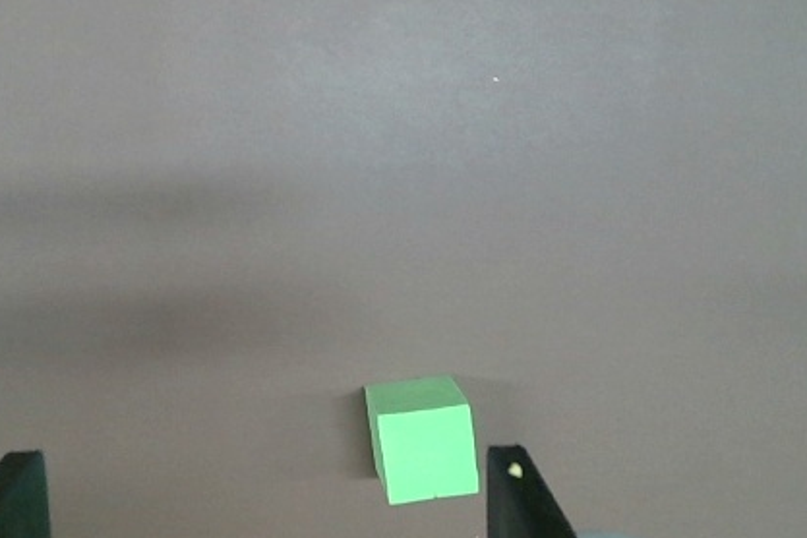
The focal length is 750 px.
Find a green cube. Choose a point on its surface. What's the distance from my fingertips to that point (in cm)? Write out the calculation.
Where the fingertips would meet: at (268, 457), depth ≈ 16.4 cm
Green cube: at (420, 438), depth ≈ 47.2 cm
Ahead = object depth − fingertip depth = 47.2 − 16.4 = 30.8 cm
Right of the fingertips ≈ 7.6 cm
Down from the fingertips ≈ 10.0 cm
Total distance = √(ahead² + right² + down²) = √(30.8² + 7.6² + 10.0²) = 33.3 cm
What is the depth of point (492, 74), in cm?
51.0
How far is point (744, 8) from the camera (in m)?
0.513
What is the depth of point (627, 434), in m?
0.534
